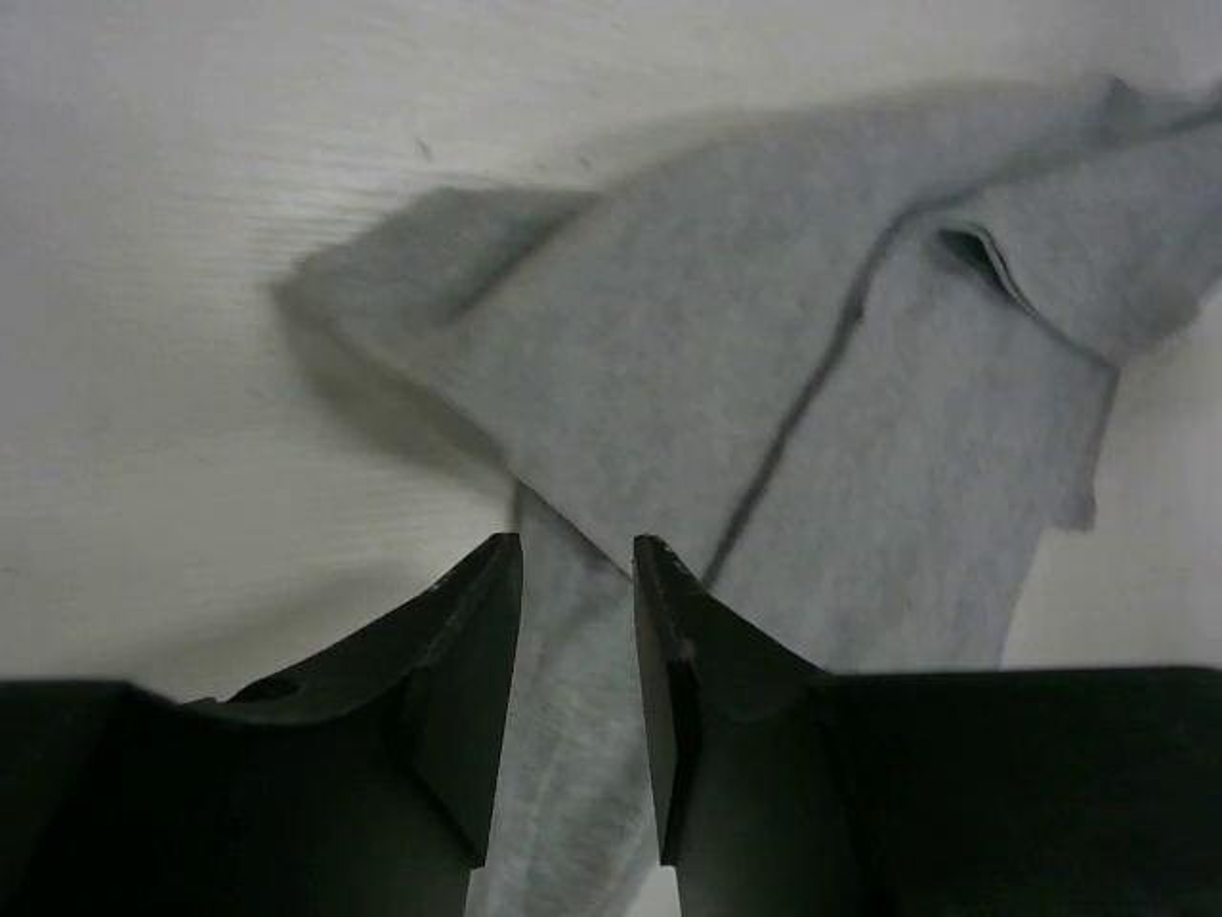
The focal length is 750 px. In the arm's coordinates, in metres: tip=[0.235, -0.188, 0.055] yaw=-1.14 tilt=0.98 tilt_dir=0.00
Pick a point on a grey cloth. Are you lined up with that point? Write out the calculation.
Grey cloth: at (816, 354)
Where the gripper would land, going straight down: (482, 531)
Error right in the image ≈ 0.112 m
Error up in the image ≈ 0.051 m
Image right, in the arm's axes = (cos(yaw), sin(yaw)) = (cos(-1.14), sin(-1.14)) = (0.418, -0.909)
Image up, in the arm's axes = (-sin(yaw), cos(yaw)) = (0.909, 0.418)
Move = error right × image right + error up × image up = 0.112 × (0.418, -0.909) + 0.051 × (0.909, 0.418) = (0.093, -0.080) m
Goal = tip + move = (0.235, -0.188) + (0.093, -0.080) = (0.328, -0.268) m
Length of the move = √(0.093² + (-0.080)²) = 0.123 m
Lined up (within 0.02 m)? 0.123 ≥ 0.02, so no
